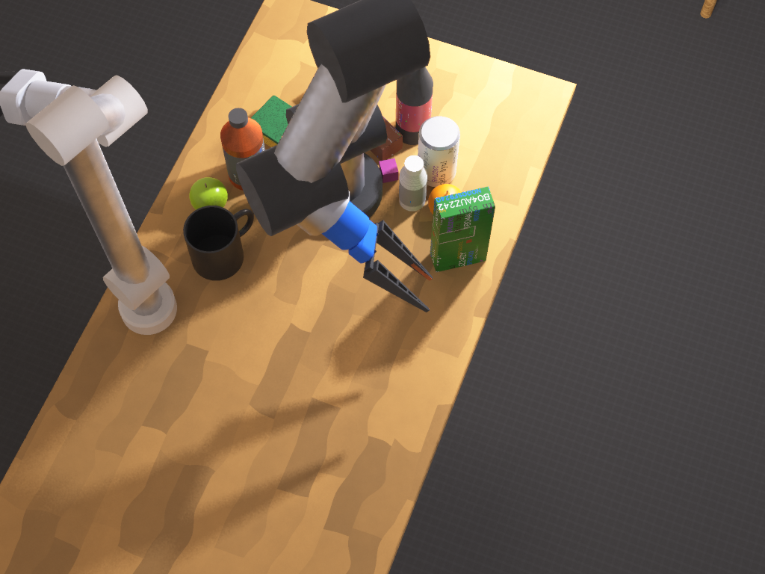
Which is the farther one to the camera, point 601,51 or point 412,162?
point 601,51

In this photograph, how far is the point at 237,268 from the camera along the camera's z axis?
1.968 metres

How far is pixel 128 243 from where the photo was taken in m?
1.713

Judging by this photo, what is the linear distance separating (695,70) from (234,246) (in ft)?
5.274

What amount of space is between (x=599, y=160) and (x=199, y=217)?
4.293 ft

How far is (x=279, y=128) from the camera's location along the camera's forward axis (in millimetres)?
2056

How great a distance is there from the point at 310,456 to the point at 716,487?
3.667 feet

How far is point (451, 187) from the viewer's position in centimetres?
198.5

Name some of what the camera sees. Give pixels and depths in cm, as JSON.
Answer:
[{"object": "box", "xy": [462, 229], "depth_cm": 186.0}]

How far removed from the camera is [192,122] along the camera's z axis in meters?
2.979

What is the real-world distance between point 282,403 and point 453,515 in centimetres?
79.9

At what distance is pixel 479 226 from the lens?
1.867 metres

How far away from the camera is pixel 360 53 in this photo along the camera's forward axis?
1471mm

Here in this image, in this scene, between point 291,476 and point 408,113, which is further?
point 408,113

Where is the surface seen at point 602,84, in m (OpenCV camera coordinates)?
(0.549, -0.505, 3.033)

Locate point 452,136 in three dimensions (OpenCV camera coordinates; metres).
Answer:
(0.112, -0.241, 1.945)

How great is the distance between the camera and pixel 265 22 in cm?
219.6

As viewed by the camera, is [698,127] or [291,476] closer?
[291,476]
